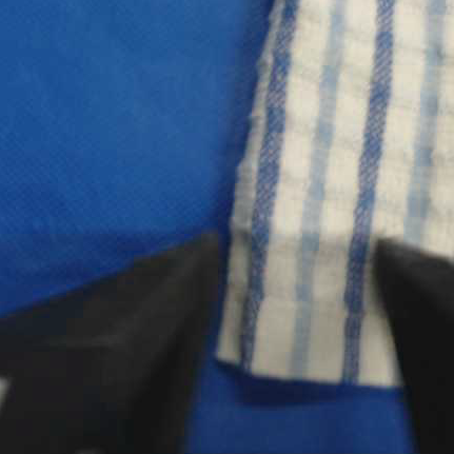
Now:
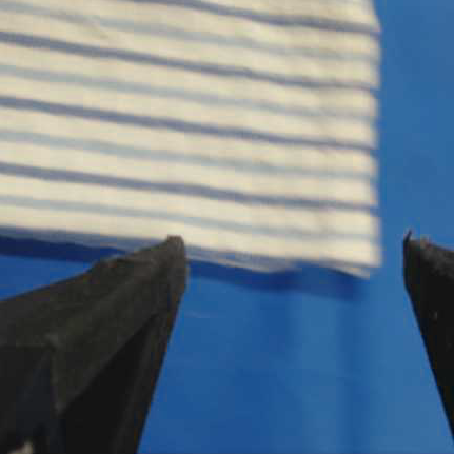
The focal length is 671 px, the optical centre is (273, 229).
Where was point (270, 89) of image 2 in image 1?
out of view
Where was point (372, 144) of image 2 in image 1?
out of view
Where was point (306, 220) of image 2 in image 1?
out of view
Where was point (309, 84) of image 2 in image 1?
out of view
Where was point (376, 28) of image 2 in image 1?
out of view
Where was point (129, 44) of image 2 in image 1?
out of view
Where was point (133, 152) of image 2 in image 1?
out of view
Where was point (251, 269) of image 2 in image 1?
out of view
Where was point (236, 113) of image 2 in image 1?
out of view
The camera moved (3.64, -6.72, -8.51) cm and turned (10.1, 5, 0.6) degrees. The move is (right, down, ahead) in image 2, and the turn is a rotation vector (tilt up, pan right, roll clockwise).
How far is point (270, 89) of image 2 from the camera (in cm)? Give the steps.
Same point in image 1: out of view, so can't triangulate
Depth by eye ~ 28.8 cm
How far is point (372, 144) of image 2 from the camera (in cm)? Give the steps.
Same point in image 1: out of view, so can't triangulate
Depth by eye ~ 30.4 cm
